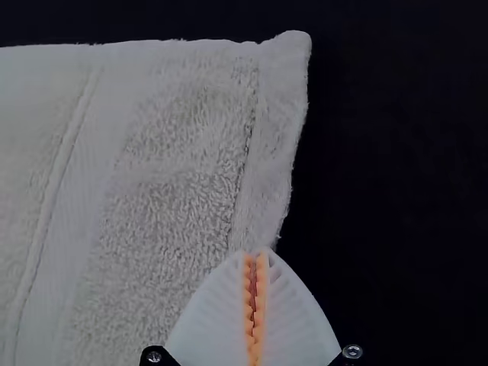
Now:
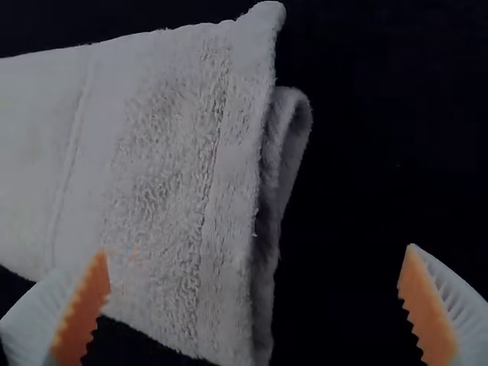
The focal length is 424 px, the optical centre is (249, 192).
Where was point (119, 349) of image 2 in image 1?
out of view
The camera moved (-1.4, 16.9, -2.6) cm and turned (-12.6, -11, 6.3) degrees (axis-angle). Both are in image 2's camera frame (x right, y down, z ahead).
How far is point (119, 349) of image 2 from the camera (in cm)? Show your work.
In image 1: out of view, so can't triangulate
Estimated depth ≈ 15.8 cm
